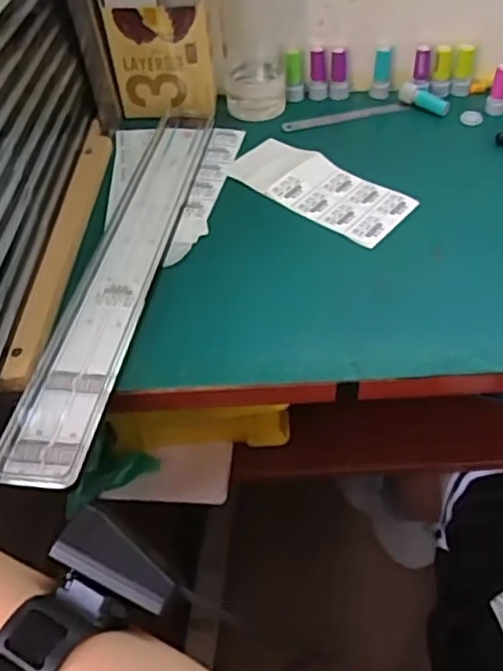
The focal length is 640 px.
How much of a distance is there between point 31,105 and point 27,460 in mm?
328

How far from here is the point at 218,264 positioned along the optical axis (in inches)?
22.76

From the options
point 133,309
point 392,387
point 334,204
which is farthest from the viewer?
point 334,204

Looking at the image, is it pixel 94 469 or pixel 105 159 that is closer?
pixel 94 469

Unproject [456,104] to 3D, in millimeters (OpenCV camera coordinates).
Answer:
(246, -278, 723)

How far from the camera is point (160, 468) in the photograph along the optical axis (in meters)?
0.632

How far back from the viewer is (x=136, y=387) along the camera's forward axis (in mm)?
500

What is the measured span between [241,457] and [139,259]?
210 millimetres

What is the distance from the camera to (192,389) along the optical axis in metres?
0.500

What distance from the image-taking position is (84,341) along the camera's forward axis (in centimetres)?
52.2

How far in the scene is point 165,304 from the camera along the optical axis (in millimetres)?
546

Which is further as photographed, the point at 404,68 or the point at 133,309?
the point at 404,68

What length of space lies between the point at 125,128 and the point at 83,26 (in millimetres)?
124

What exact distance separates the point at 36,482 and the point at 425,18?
61.8 cm

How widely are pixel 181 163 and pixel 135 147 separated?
0.244 ft

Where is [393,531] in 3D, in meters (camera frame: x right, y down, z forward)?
(0.242, 0.322, 1.115)

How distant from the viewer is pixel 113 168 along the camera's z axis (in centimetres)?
69.4

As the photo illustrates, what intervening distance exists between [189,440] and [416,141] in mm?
398

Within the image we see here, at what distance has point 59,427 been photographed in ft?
1.561

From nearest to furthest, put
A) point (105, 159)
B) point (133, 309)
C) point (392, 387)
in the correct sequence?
point (392, 387), point (133, 309), point (105, 159)

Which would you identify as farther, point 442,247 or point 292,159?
point 292,159

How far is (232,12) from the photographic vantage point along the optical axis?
0.680m

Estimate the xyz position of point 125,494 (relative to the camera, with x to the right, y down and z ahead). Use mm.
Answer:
(-112, 141, 628)
